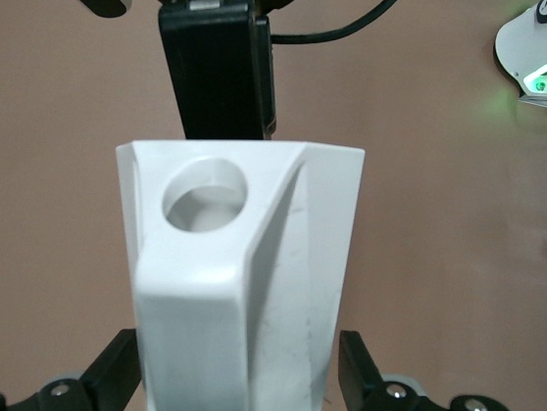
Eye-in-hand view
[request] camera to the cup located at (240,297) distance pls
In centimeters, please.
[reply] 8.5 centimeters.
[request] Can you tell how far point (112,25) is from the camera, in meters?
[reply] 0.638 meters.
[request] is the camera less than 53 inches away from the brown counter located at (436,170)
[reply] Yes.
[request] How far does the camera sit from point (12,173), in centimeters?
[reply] 55.8 centimeters.
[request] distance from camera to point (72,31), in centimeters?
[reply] 62.5 centimeters.
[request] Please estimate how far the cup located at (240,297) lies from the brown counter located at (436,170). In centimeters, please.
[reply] 65.0 centimeters.
